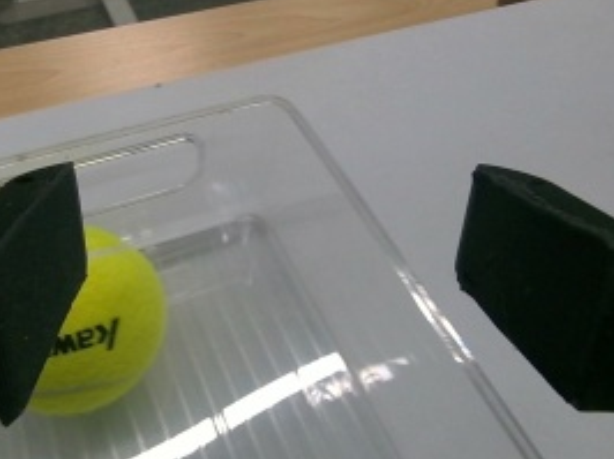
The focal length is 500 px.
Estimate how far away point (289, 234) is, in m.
0.253
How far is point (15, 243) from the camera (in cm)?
7.7
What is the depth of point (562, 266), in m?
0.080
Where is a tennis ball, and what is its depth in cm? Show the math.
Pixel: (111, 330)
Opposite edges: (84, 411), (134, 250)
Apparent span = sqrt((134 - 84)^2 + (411 - 250)^2) = 169 px
Actual span ≈ 5.5 cm
Depth = focal length * actual span / apparent span = 500 * 5.5 / 169 = 16.3 cm
